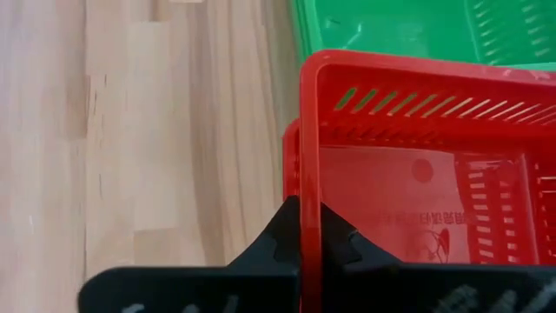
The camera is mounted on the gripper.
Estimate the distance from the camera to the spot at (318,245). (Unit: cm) Maybe 7.4 cm.
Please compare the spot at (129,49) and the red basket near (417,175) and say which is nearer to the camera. Pretty sure it's the red basket near (417,175).
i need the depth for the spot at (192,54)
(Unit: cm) About 33.8 cm from the camera.
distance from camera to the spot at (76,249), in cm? I'd estimate 28.7 cm.
